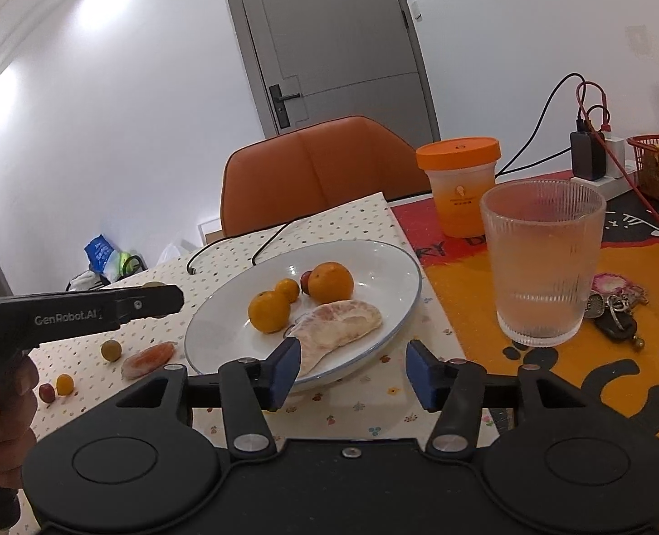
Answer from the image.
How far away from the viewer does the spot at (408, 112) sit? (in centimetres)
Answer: about 159.8 centimetres
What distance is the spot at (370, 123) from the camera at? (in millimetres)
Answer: about 752 millimetres
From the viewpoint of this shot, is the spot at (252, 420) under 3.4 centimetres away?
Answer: no
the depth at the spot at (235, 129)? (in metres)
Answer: about 1.631 metres
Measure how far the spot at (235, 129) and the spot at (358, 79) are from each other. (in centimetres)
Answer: about 68.6 centimetres
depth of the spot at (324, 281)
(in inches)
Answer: about 11.7 inches
